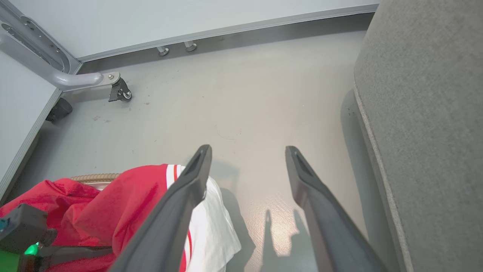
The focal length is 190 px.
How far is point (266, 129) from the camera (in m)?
0.417
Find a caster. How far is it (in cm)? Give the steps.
Location: (120, 90)
Edges: (120, 78), (120, 100)
Size in pixels = 100 - 78 = 22 px
Real size: about 6.2 cm
Depth = focal length * real size / size in pixels = 190 * 6.2 / 22 = 53.5 cm
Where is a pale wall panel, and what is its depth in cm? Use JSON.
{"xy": [188, 19], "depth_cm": 48.2}
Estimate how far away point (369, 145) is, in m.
0.255
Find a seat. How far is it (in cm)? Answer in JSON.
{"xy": [426, 113], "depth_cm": 14.6}
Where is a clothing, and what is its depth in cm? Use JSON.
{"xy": [124, 204], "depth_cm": 22.8}
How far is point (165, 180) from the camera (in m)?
0.216
